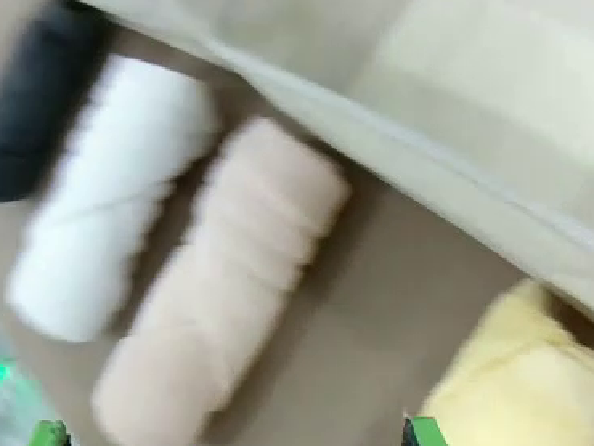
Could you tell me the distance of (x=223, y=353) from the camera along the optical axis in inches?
12.75

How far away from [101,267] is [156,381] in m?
0.10

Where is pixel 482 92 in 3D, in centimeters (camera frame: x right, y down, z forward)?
(11.1, -7.9, 33.4)

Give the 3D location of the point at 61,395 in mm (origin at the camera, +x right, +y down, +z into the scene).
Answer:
(-201, 145, 456)

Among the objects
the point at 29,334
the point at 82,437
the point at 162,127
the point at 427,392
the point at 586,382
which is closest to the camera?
the point at 586,382

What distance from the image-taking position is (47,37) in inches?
18.51

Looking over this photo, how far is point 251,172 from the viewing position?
0.32 metres

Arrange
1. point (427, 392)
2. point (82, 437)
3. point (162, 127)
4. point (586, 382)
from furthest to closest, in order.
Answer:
point (82, 437)
point (162, 127)
point (427, 392)
point (586, 382)

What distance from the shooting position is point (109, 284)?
1.285 ft

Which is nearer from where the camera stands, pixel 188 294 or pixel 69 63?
pixel 188 294

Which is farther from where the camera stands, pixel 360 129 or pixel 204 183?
pixel 204 183

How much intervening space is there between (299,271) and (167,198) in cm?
13.0

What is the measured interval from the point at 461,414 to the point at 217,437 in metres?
0.19

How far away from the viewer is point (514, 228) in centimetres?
21.6

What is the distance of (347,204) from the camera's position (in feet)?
1.20

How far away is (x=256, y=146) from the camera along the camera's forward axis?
1.052 feet

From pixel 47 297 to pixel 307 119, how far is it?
226 millimetres

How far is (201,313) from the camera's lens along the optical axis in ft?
1.05

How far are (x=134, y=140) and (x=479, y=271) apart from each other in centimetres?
23.1

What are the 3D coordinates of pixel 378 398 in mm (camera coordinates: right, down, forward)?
(48, 101, 327)

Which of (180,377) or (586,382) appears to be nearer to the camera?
(586,382)

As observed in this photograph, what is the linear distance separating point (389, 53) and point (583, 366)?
231 mm

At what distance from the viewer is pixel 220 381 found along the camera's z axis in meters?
0.33
